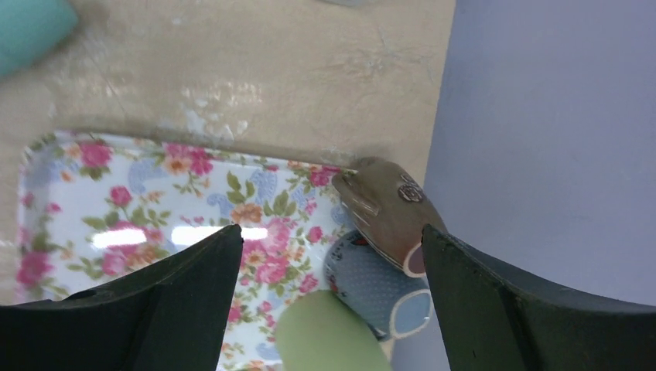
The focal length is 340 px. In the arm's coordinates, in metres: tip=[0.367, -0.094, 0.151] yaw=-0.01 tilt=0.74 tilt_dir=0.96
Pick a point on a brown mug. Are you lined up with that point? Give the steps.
Brown mug: at (386, 202)
Where the gripper would land, going straight down: (252, 188)
Gap right in the image ≈ 0.087 m
Gap up in the image ≈ -0.008 m
Image right, in the arm's axes = (cos(yaw), sin(yaw)) = (cos(-0.01), sin(-0.01)) = (1.000, -0.010)
Image up, in the arm's axes = (-sin(yaw), cos(yaw)) = (0.010, 1.000)
Move = gap right × image right + gap up × image up = 0.087 × (1.000, -0.010) + (-0.008) × (0.010, 1.000) = (0.087, -0.009) m
Goal = tip + move = (0.367, -0.094) + (0.087, -0.009) = (0.454, -0.103) m
Distance to move = √(0.087² + (-0.009)²) = 0.087 m
Lined up (within 0.02 m)? 0.087 ≥ 0.02, so no
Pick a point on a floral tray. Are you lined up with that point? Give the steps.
Floral tray: at (126, 197)
Where the gripper would land, going straight down: (252, 188)
Gap right in the image ≈ -0.086 m
Gap up in the image ≈ 0.002 m
Image right, in the arm's axes = (cos(yaw), sin(yaw)) = (cos(-0.01), sin(-0.01)) = (1.000, -0.010)
Image up, in the arm's axes = (-sin(yaw), cos(yaw)) = (0.010, 1.000)
Move = gap right × image right + gap up × image up = -0.086 × (1.000, -0.010) + 0.002 × (0.010, 1.000) = (-0.086, 0.003) m
Goal = tip + move = (0.367, -0.094) + (-0.086, 0.003) = (0.281, -0.091) m
Distance to move = √((-0.086)² + 0.003²) = 0.086 m
Lined up (within 0.02 m)? 0.086 ≥ 0.02, so no
